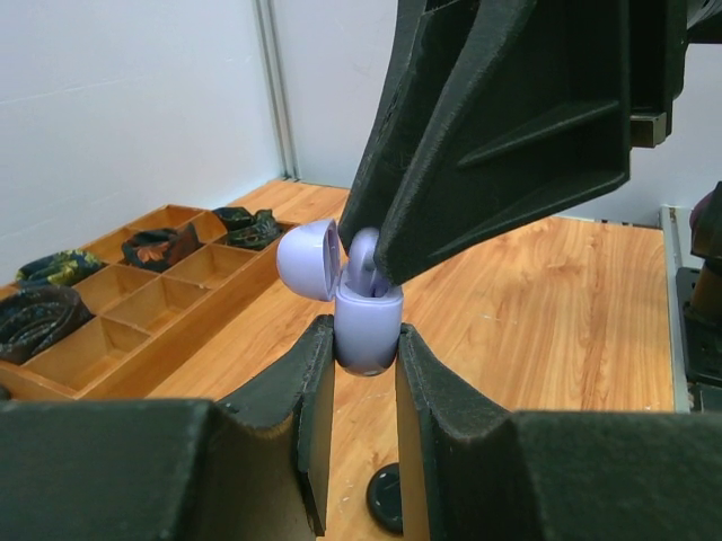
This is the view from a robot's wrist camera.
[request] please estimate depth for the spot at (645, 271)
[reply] 21.3 inches
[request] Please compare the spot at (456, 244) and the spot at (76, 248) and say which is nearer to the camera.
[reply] the spot at (456, 244)
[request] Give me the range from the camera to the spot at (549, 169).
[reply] 5.2 inches
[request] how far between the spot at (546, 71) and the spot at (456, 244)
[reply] 2.1 inches
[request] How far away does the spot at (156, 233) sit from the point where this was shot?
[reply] 22.9 inches
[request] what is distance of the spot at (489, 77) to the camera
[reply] 4.2 inches
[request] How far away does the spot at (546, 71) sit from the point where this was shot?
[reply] 4.7 inches
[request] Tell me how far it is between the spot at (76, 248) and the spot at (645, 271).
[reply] 30.1 inches
